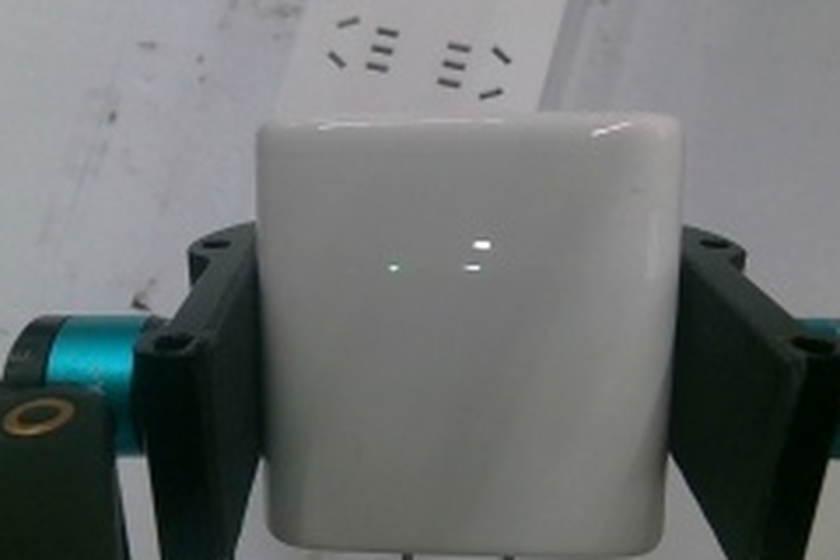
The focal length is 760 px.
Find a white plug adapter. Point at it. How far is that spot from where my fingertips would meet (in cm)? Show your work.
Where the fingertips would meet: pixel (453, 323), depth: about 11.4 cm
White plug adapter: pixel (474, 236), depth: about 8.5 cm
Forward = object depth - fingertip depth = 8.5 - 11.4 = -2.9 cm
Right of the fingertips: about 0.0 cm
Down from the fingertips: about -1.2 cm
Total distance = sqrt(forward^2 + right^2 + down^2) = sqrt((-2.9)^2 + 0.0^2 + (-1.2)^2) = 3.1 cm
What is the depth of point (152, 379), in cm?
7.3
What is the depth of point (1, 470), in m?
0.064
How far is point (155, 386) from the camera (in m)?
0.073
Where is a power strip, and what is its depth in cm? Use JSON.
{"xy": [432, 19], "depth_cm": 25.6}
